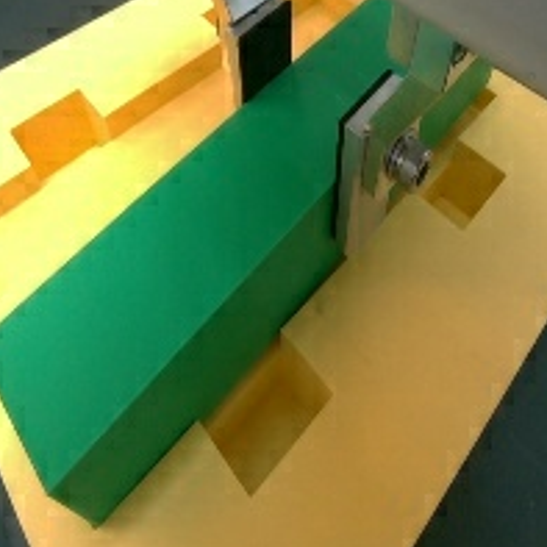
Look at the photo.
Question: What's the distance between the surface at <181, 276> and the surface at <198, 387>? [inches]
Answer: It's about 0.9 in.

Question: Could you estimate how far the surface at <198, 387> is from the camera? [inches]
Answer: About 4.5 in from the camera.

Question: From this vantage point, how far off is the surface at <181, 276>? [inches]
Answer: Estimated at 4.3 in.

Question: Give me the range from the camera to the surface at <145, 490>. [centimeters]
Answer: Roughly 11.4 cm.

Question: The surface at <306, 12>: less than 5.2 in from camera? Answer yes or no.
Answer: no

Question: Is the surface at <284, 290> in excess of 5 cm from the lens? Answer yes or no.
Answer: yes

